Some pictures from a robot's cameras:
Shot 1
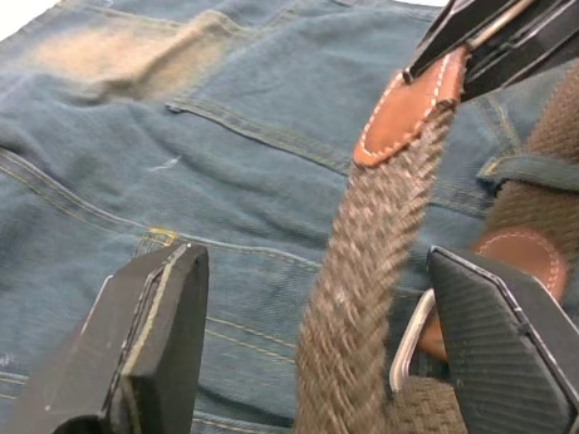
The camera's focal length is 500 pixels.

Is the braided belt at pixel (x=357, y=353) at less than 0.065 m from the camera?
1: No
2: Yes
1: No
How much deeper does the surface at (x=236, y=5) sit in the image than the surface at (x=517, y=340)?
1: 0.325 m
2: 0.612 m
1: 0.325 m
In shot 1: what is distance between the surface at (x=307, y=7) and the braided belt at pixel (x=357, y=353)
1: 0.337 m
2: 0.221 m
1: 0.337 m
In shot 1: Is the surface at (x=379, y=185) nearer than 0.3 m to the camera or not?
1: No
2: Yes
2: Yes
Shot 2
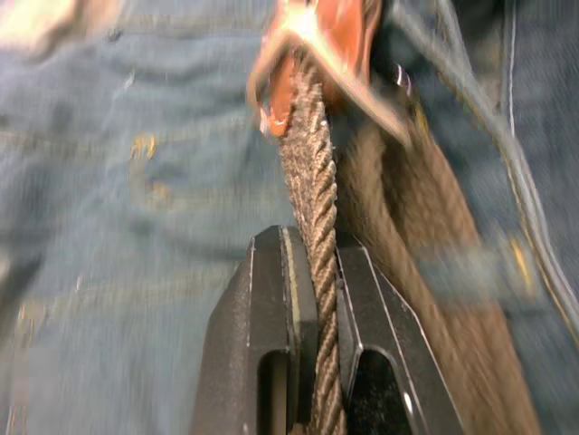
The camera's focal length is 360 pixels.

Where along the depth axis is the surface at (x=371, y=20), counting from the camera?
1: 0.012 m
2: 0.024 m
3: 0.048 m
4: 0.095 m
4: 0.095 m
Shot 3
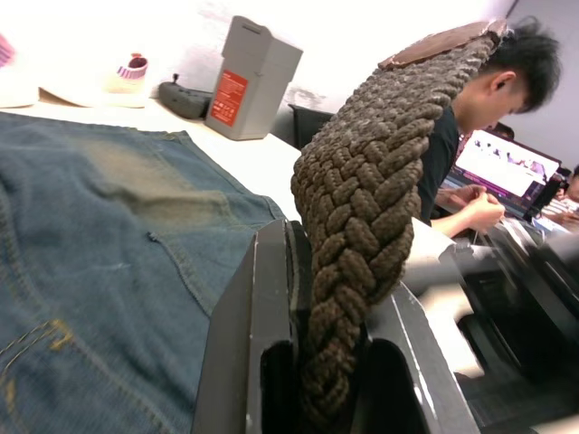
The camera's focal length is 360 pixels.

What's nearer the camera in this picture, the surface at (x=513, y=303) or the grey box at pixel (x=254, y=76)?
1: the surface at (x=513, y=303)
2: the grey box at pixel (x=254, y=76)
1: the surface at (x=513, y=303)
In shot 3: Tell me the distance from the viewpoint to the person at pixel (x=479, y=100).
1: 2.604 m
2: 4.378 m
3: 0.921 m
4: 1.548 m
3: 0.921 m
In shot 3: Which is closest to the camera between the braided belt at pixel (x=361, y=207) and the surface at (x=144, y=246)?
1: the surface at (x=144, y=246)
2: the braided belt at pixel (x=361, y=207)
2: the braided belt at pixel (x=361, y=207)
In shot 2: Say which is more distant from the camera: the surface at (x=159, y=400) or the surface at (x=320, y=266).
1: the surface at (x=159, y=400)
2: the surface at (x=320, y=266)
1: the surface at (x=159, y=400)
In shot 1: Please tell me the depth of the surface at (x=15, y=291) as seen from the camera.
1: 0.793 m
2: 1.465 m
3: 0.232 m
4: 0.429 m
3: 0.232 m
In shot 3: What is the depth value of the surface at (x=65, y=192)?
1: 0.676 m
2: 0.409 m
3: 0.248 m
3: 0.248 m
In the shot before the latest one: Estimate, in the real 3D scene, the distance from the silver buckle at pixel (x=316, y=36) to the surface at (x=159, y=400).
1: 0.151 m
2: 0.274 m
1: 0.151 m
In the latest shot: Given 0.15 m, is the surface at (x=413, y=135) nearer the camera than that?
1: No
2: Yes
2: Yes
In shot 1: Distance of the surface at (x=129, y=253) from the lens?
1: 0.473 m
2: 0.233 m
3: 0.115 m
2: 0.233 m
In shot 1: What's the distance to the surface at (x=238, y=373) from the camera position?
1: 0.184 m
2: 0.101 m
1: 0.184 m
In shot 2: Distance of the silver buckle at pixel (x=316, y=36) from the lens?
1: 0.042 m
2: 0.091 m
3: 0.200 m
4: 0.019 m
2: 0.091 m
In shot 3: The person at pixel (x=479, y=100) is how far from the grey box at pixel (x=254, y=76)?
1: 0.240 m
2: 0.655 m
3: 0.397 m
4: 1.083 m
2: 0.655 m
